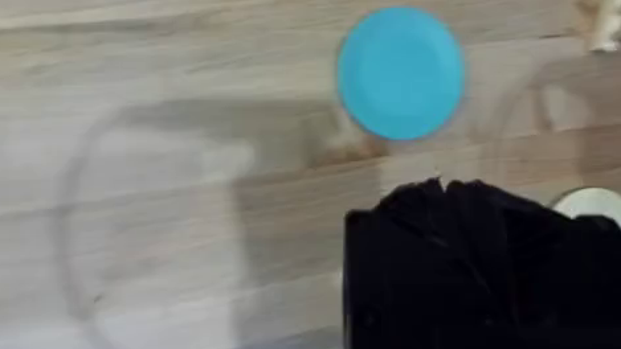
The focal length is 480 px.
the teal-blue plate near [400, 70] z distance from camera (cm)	41.8
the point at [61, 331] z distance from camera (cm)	38.6
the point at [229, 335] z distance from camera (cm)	40.8
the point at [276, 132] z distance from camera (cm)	40.9
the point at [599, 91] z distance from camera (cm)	45.5
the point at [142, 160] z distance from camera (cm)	39.3
